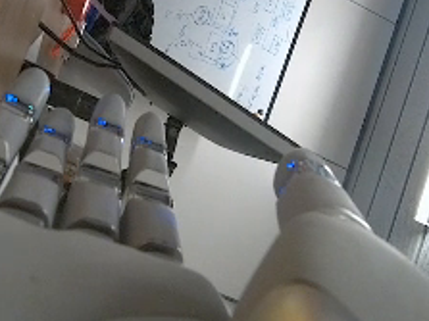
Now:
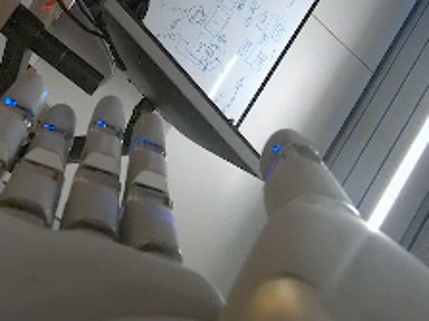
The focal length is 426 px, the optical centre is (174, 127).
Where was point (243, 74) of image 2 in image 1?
[262, 62]
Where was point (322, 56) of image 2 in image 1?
[338, 22]
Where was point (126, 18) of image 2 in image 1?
[133, 44]
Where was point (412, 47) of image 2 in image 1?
out of view
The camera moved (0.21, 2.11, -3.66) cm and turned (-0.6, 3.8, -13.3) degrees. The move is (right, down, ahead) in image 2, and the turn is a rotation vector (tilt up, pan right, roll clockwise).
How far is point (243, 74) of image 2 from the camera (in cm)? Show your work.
Match in image 1: (262, 62)
Lens distortion: small, but non-square pixels can throw off triangulation
Estimated depth ~ 218.4 cm
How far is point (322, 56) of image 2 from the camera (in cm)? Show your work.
Match in image 1: (338, 22)
Lens distortion: small, but non-square pixels can throw off triangulation
Estimated depth ~ 261.0 cm
